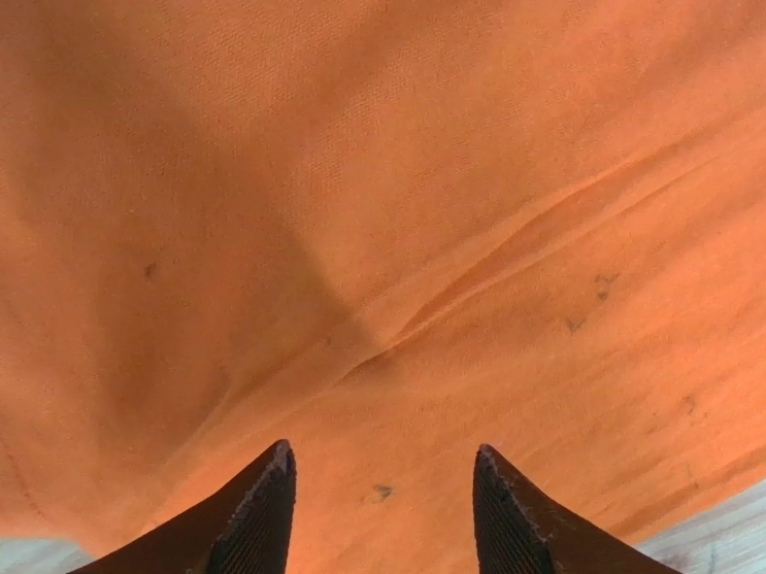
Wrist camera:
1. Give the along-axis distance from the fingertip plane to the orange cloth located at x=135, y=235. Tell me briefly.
41 millimeters more.
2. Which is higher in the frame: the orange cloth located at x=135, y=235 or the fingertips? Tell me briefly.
In the frame, the orange cloth located at x=135, y=235 appears higher than the fingertips.
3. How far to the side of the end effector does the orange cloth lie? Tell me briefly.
57 millimeters left or so.
